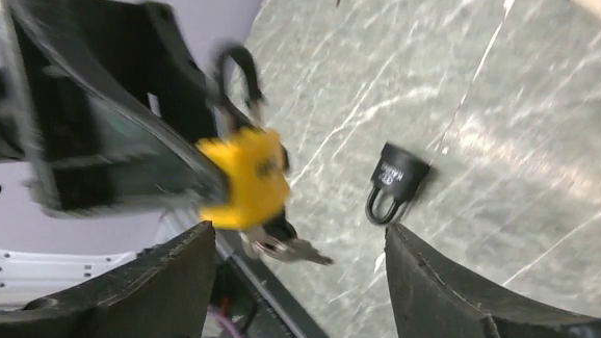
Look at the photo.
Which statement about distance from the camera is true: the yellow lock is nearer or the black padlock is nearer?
the yellow lock is nearer
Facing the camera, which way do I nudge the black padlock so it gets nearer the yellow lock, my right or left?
right
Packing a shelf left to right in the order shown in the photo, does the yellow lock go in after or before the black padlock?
before
